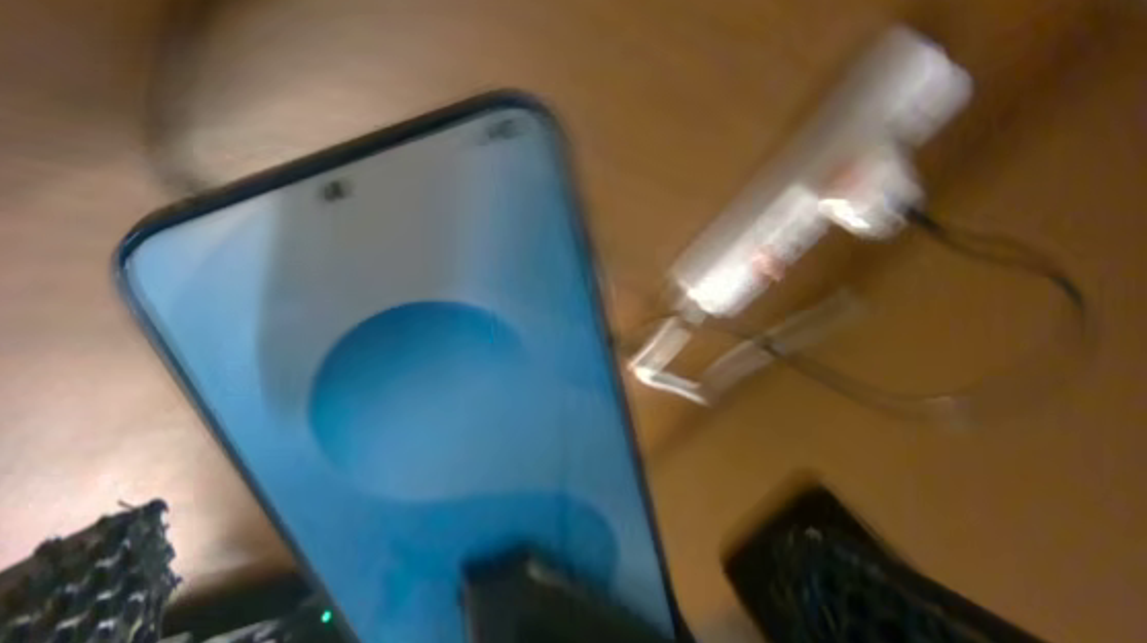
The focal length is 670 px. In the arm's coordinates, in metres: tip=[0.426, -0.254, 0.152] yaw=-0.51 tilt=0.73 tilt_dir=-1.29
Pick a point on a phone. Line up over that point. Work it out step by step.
Phone: at (362, 290)
Where the gripper would land: (354, 341)
Gap right in the picture: about 0.004 m
Gap up in the picture: about 0.008 m
Picture right, in the arm's axes = (cos(yaw), sin(yaw)) = (cos(-0.51), sin(-0.51)) = (0.873, -0.488)
Picture up, in the arm's axes = (-sin(yaw), cos(yaw)) = (0.488, 0.873)
Move = gap right * picture right + gap up * picture up = 0.004 * (0.873, -0.488) + 0.008 * (0.488, 0.873) = (0.007, 0.005) m
Goal = tip + move = (0.426, -0.254) + (0.007, 0.005) = (0.433, -0.249) m
Distance to move = sqrt(0.007^2 + 0.005^2) = 0.009 m
Lined up before the move (within 0.02 m)? 0.009 < 0.02, so yes
